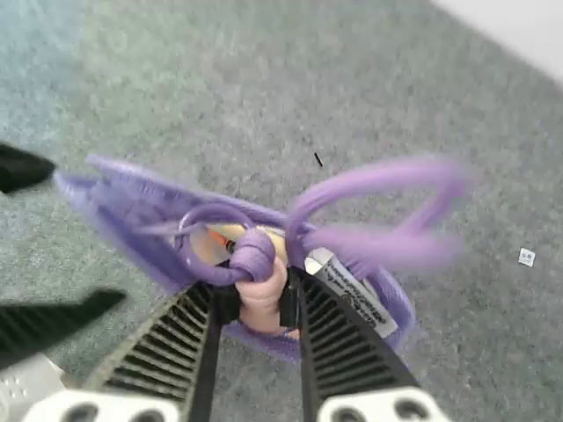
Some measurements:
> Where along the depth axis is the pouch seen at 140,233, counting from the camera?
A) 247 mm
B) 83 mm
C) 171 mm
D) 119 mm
D) 119 mm
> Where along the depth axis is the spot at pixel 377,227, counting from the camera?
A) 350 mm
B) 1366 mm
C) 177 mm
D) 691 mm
A) 350 mm
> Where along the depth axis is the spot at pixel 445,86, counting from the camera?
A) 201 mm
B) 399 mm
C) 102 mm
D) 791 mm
B) 399 mm
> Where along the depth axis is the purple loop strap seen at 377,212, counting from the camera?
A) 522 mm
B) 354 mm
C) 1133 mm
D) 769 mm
B) 354 mm
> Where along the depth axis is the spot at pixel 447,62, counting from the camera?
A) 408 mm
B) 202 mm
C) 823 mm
A) 408 mm
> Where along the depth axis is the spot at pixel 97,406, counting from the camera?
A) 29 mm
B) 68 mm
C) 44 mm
B) 68 mm
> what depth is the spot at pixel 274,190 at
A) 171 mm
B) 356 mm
B) 356 mm
